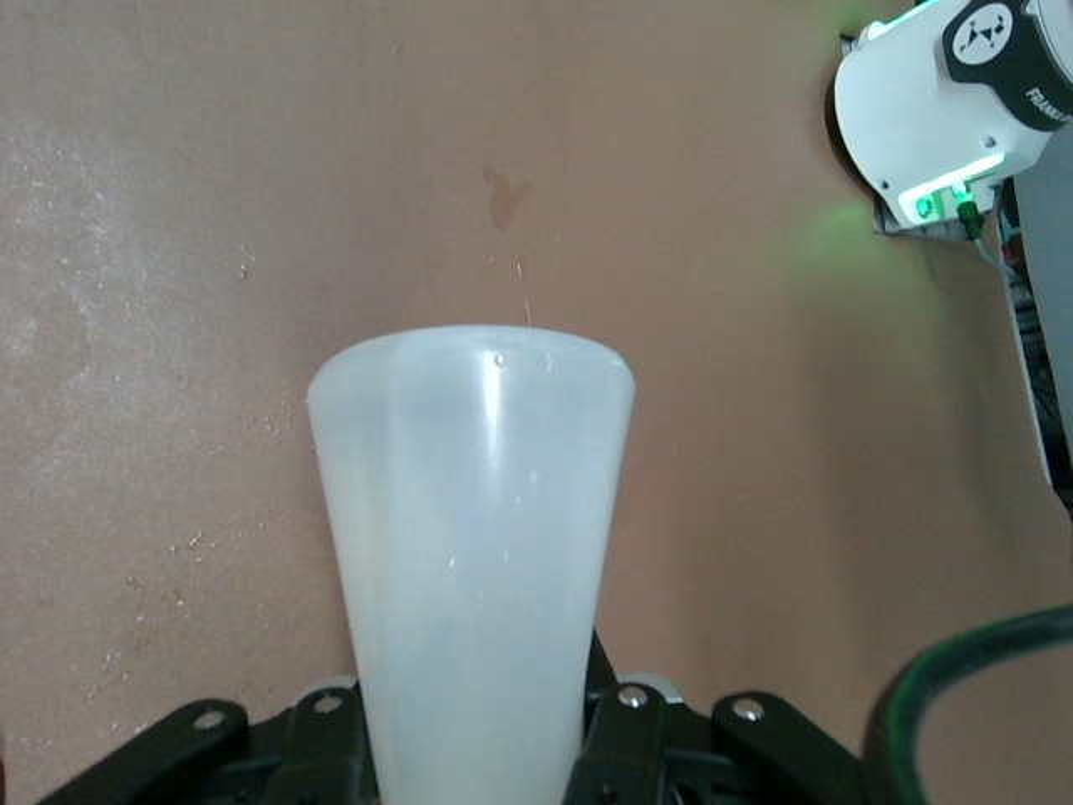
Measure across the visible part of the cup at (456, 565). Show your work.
True size ≈ 5.1 cm
Edges: (339, 565), (601, 565)
Size in the image = 601 - 339 = 262 px
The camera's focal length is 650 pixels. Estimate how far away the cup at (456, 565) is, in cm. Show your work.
Distance from the camera = focal length * true size / size in the image = 650 * 5.1 / 262 = 12.7 cm
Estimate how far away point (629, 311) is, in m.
0.419
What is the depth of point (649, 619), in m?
0.391
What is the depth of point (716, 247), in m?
0.465
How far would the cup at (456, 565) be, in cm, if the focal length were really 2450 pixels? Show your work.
Distance from the camera = focal length * true size / size in the image = 2450 * 5.1 / 262 = 47.7 cm
